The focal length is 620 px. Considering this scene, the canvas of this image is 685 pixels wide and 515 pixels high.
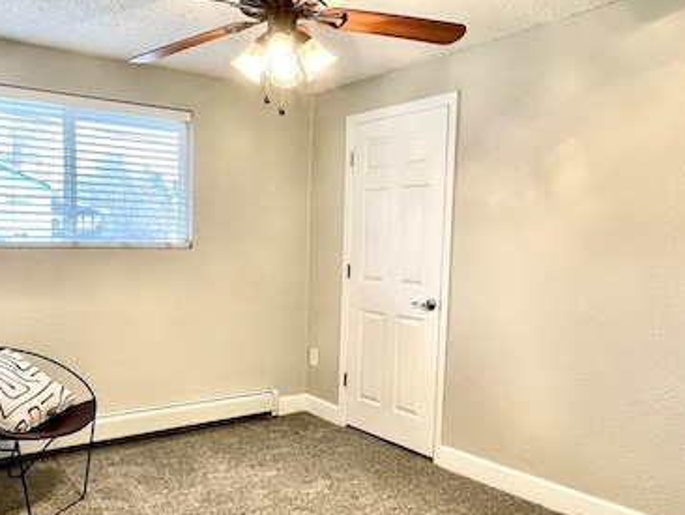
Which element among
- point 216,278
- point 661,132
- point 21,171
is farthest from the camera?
point 216,278

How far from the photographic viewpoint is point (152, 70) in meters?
3.76

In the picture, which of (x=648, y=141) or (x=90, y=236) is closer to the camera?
(x=648, y=141)

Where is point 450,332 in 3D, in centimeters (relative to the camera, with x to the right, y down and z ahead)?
(59, 43, 357)

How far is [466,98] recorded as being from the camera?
11.6 ft

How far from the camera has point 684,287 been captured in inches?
107

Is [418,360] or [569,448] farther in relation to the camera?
[418,360]

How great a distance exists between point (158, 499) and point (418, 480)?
4.51 ft

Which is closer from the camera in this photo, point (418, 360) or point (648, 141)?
point (648, 141)

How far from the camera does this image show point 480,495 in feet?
10.5

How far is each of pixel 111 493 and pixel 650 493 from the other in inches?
96.5

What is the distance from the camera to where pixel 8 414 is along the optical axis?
2.50 m

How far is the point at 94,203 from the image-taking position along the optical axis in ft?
11.7

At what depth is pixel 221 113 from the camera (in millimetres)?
4086

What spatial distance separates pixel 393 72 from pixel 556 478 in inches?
96.0

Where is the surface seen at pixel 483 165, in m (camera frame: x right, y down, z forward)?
(0.72, -0.47, 3.44)

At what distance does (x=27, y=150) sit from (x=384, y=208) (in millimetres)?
2126

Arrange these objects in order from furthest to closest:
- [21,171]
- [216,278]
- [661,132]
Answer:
[216,278]
[21,171]
[661,132]

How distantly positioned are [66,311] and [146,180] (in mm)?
951

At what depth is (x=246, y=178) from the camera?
419cm

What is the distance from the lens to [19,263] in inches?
128

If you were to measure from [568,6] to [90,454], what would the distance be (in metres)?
3.25

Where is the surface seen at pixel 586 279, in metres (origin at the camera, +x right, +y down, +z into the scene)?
(1.10, 0.11, 3.02)
